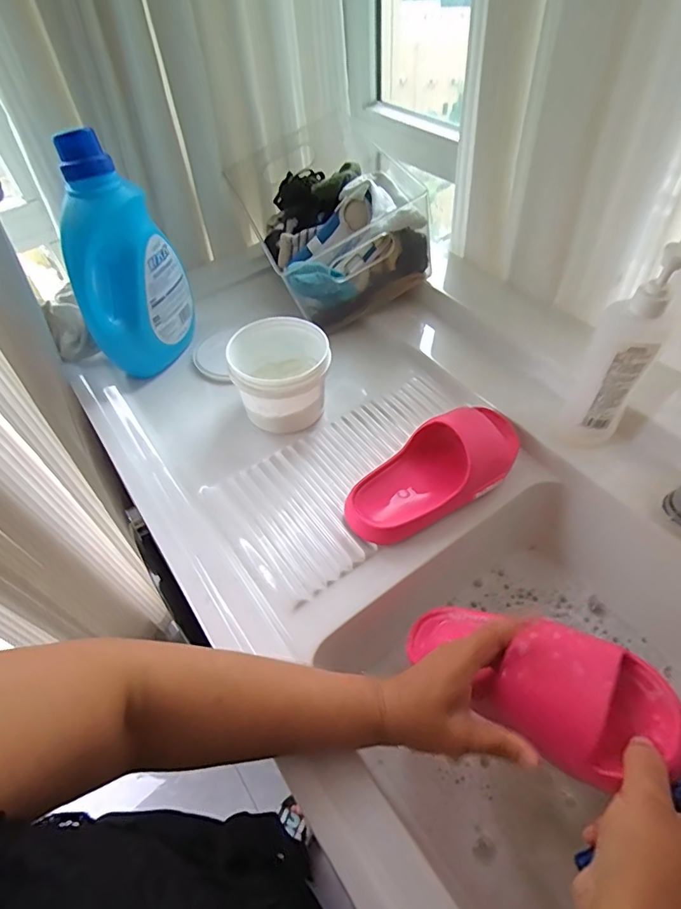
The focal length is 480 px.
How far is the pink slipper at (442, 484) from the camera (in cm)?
54.3
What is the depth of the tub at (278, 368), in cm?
62.3
